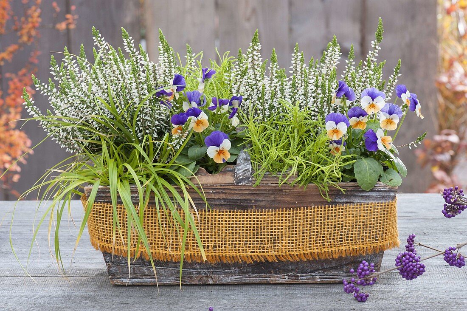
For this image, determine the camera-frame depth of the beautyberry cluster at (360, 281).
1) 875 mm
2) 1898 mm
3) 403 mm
1)
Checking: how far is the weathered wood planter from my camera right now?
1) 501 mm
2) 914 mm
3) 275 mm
2)
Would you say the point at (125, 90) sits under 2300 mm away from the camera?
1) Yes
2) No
1)
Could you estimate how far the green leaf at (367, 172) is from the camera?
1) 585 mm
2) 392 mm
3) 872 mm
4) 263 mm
3)
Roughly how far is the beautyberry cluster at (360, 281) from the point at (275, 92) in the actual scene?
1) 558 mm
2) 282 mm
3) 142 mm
2)
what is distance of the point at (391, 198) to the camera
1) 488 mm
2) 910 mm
2)
